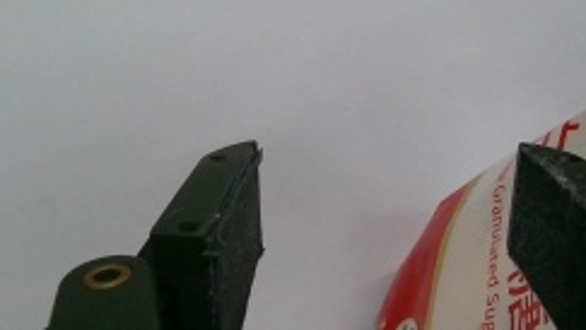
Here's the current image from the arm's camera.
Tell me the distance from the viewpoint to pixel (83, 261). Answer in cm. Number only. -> 21.7
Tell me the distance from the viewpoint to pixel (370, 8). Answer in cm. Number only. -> 32.7
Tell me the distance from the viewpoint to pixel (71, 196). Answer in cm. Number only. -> 22.9
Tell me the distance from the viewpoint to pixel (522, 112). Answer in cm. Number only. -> 31.2
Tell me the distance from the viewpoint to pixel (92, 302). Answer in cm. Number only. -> 6.8
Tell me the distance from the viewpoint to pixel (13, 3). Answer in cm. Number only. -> 27.3
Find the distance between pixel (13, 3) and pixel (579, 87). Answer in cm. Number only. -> 33.7
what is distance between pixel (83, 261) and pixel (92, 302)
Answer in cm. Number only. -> 16.2
